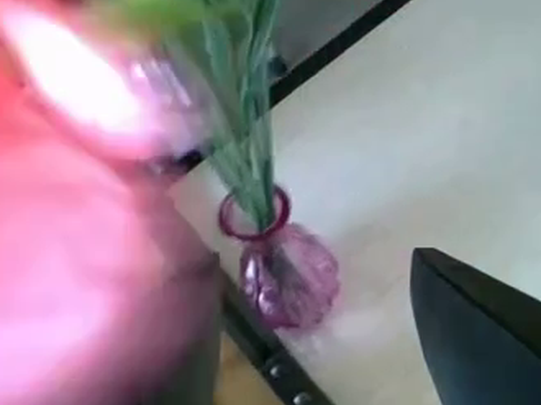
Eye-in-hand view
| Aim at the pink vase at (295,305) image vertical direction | down |
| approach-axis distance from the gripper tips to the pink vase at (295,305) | 175 millimetres |
